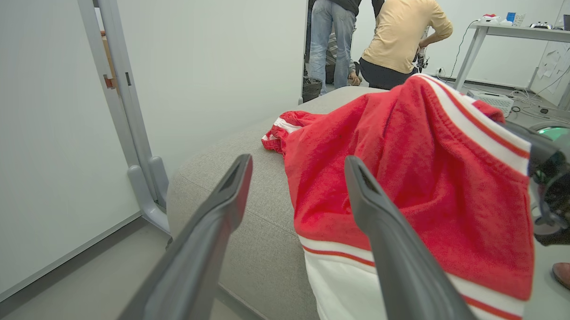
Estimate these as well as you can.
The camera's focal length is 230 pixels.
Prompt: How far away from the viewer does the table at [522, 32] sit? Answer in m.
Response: ~1.830 meters.

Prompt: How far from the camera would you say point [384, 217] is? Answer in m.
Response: ~0.071 meters.

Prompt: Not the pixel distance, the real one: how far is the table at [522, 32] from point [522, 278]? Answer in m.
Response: ~2.884 meters.

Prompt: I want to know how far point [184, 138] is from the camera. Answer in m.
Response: ~0.805 meters.

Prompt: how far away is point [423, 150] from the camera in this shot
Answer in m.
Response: ~0.131 meters.

